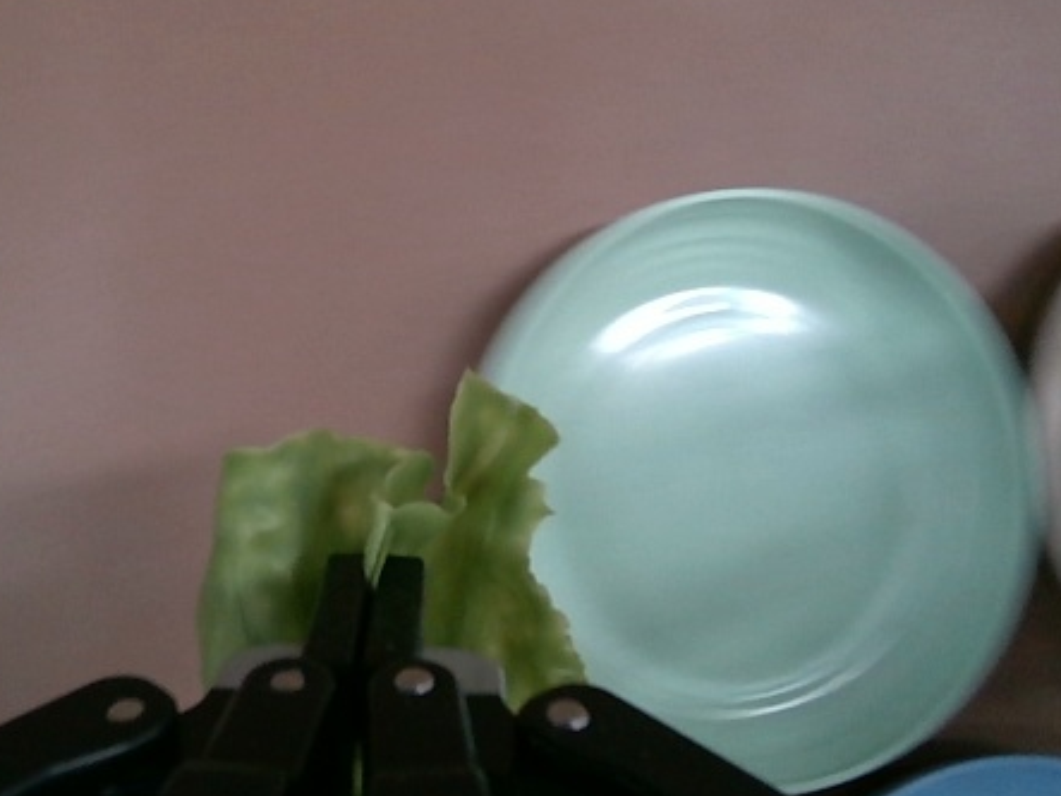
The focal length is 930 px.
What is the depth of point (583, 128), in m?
0.336
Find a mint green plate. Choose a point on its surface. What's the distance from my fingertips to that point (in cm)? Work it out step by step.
Where the fingertips would meet: pixel (373, 637), depth ≈ 16.4 cm
Mint green plate: pixel (789, 540), depth ≈ 31.6 cm
Forward = object depth - fingertip depth = 31.6 - 16.4 = 15.2 cm
Right of the fingertips ≈ 13.3 cm
Down from the fingertips ≈ 2.5 cm
Total distance = √(forward² + right² + down²) = √(15.2² + 13.3² + 2.5²) = 20.4 cm
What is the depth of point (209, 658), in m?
0.154
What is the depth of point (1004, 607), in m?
0.308
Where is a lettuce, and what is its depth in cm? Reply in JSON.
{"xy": [314, 497], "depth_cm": 16.3}
